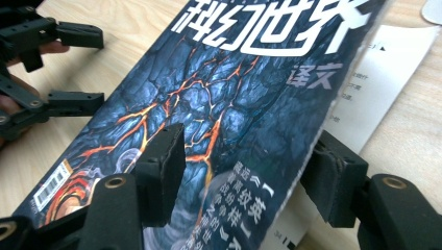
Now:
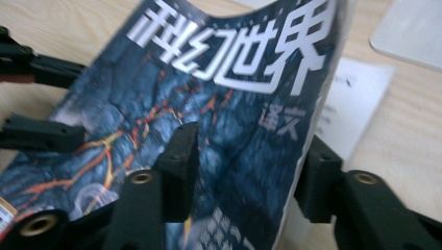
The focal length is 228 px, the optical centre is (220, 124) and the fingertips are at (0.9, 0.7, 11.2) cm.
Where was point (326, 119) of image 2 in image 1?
[357, 85]
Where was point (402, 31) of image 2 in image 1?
out of view
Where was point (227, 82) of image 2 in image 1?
[254, 51]
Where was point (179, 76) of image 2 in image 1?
[209, 51]
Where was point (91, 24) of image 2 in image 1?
[135, 16]
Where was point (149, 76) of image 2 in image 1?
[182, 54]
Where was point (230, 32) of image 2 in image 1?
[259, 7]
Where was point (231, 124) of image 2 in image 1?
[257, 87]
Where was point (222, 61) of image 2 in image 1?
[250, 33]
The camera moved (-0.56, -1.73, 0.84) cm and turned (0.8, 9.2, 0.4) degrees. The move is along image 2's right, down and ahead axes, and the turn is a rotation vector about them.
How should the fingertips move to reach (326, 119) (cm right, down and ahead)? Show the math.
Same point in image 1: (357, 85)
Lens distortion: small
With the camera's turn undone = (357, 85) rotated by (-0.8, -9.2, -0.4) degrees = (311, 90)
Parallax in y = 90 - 119 = -29 px
Pixels from centre = 90 - 124 = -34 px
Depth = (focal length * move down - pixels from centre * move ahead) / parallax = (228 * (-1.73) - (-34) * 0.84) / (-29) = (-394.44 - (-28.56)) / (-29) = -365.88 / (-29) = 12.6 cm
Right of the camera = (x - centre x) * depth / focal length = (326 - 220) * 12.6 / 228 = 5.9 cm
Down from the camera = (y - centre y) * depth / focal length = (119 - 124) * 12.6 / 228 = -0.3 cm
Offset = (right, down, depth) - fingertips = (5.9, -0.3, 12.6) - (0.9, 0.7, 11.2) = (5.0, -1.0, 1.4) cm
Would the fingertips close on that exact spot? no
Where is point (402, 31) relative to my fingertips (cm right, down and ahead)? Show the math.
Same point in image 1: out of view, so can't triangulate
Depth ~ 14.2 cm
Right of the camera ~ 11.5 cm
Down from the camera ~ -5.9 cm
Offset = (right, down, depth) - fingertips = (11.5, -5.9, 14.2) - (0.9, 0.7, 11.2) = (10.6, -6.6, 3.0) cm
Would the fingertips close on that exact spot? no
